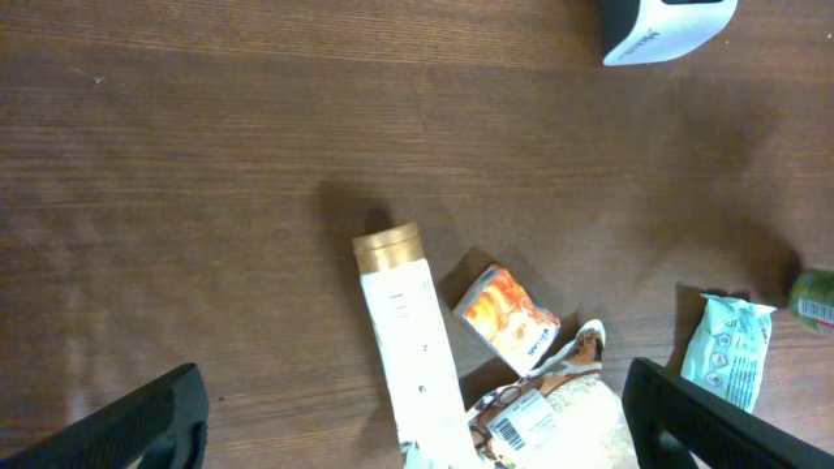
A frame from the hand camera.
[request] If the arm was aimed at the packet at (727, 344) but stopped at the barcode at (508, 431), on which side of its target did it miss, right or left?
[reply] left
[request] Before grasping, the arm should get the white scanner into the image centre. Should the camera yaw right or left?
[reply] right
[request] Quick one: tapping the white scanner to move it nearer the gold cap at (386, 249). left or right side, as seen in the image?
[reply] right
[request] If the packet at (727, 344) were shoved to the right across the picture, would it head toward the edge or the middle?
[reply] the edge
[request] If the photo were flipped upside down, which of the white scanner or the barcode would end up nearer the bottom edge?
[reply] the white scanner
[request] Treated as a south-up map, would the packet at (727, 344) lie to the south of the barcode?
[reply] yes
